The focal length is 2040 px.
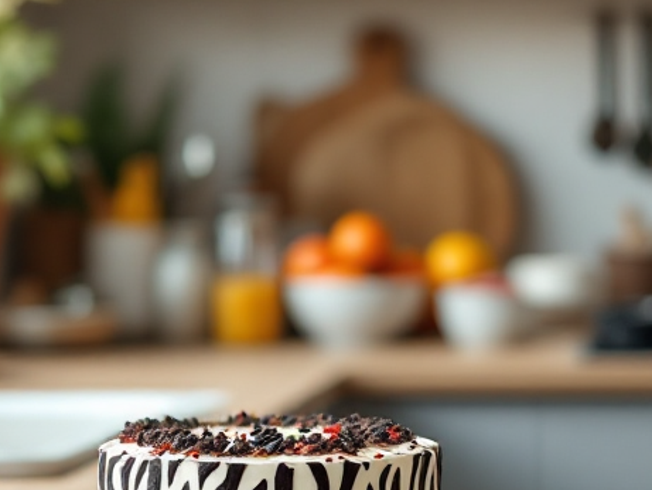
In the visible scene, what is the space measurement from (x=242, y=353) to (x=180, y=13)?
852mm

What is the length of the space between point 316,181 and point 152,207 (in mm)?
354

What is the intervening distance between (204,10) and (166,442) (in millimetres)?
2876

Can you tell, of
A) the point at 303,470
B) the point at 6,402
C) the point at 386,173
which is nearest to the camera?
the point at 303,470

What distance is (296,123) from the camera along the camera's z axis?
4.10m

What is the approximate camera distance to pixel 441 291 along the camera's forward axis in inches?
144

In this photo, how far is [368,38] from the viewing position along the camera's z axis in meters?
4.07

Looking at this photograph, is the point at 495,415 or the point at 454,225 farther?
the point at 454,225

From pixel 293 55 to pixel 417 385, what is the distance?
110cm

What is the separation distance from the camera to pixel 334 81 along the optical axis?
4130 mm

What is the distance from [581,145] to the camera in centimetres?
411

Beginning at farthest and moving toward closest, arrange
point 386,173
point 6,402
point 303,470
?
point 386,173 > point 6,402 > point 303,470

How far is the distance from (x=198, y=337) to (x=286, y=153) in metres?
0.47

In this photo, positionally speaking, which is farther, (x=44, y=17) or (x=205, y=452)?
(x=44, y=17)

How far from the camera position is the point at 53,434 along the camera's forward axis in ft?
9.04

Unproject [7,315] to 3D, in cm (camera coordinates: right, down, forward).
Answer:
(-57, 13, 364)

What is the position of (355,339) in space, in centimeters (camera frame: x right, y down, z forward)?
(5, 17, 369)

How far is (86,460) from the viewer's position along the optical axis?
7.45 ft

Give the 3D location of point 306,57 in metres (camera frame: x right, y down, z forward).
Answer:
(-0.04, -0.38, 4.12)

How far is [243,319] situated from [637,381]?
0.87 meters

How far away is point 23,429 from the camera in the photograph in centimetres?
280

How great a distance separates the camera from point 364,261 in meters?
3.70

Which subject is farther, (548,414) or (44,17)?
(44,17)
